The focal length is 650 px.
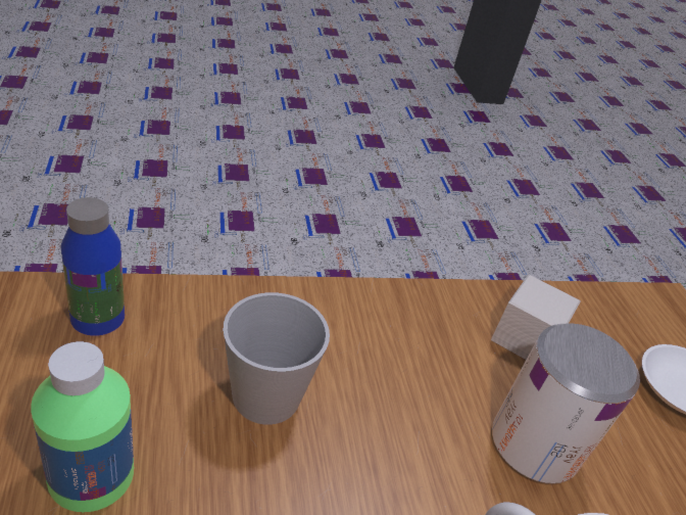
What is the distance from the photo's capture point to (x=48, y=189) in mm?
1714

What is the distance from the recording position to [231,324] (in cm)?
48.3

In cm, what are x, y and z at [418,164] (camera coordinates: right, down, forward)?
(24.9, -31.0, 215.6)

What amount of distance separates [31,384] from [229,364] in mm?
159

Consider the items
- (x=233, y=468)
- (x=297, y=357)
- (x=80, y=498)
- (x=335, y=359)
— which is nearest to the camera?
(x=80, y=498)

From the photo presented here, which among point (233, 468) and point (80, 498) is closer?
point (80, 498)

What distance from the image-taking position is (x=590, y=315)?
26.71 inches

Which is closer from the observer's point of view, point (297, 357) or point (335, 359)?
point (297, 357)

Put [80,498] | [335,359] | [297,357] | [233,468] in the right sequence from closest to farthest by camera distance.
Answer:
[80,498] < [233,468] < [297,357] < [335,359]

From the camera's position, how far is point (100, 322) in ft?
1.749

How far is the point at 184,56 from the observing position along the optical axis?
8.123 feet

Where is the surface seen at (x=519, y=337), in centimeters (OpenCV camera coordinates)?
(16.2, 7.4, 60.2)

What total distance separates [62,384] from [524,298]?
1.316 feet

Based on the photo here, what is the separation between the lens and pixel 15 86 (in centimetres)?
209.2

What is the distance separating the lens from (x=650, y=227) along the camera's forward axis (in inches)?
82.80

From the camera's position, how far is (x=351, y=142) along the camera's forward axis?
2190mm

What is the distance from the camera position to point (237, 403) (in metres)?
0.501

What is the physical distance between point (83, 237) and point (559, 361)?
0.361 metres

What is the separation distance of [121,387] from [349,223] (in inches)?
57.29

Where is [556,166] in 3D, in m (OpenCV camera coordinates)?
(0.756, -0.324, 2.313)

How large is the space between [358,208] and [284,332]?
54.89 inches

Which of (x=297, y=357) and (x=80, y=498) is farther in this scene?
(x=297, y=357)

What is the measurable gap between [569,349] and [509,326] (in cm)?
13.2
